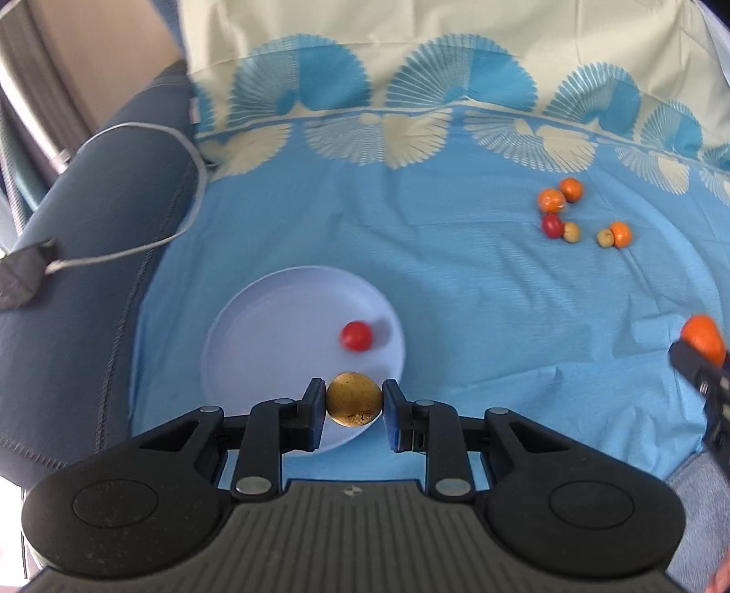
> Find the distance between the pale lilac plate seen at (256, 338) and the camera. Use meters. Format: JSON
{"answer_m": 0.342}
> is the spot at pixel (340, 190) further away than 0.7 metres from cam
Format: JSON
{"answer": false}
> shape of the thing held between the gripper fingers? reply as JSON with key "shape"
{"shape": "sphere"}
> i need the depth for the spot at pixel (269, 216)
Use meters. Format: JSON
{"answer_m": 0.443}
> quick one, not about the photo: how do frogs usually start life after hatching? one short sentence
They usually hatch as tadpoles that live in water.
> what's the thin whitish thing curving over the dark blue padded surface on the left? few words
a cable
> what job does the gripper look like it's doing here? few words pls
moving small fruit-like balls onto a plate
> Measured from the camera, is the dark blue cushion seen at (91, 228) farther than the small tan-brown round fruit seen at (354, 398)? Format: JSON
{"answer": true}
